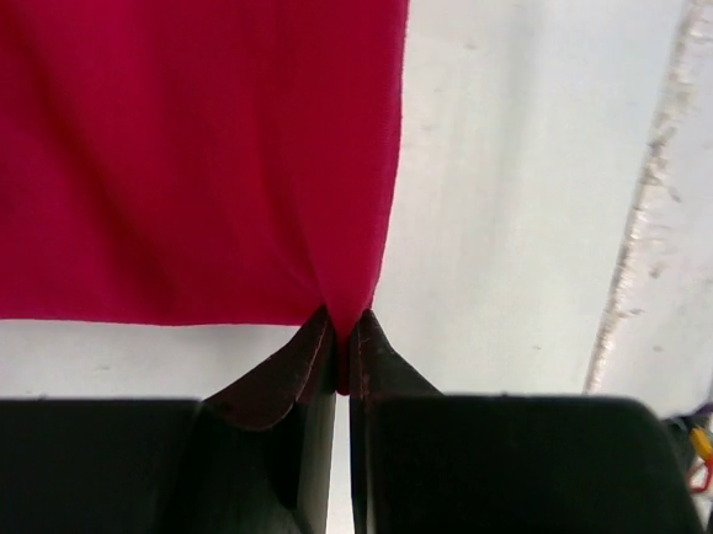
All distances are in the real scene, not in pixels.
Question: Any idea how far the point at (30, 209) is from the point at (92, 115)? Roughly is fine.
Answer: 31 mm

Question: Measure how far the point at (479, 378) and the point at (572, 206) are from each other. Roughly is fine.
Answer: 96 mm

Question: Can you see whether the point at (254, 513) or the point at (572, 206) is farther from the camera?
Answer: the point at (572, 206)

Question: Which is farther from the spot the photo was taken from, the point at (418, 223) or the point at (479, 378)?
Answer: the point at (479, 378)

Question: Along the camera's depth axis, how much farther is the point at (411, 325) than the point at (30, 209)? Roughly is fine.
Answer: 88 mm

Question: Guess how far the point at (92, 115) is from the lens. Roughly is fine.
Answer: 126 mm

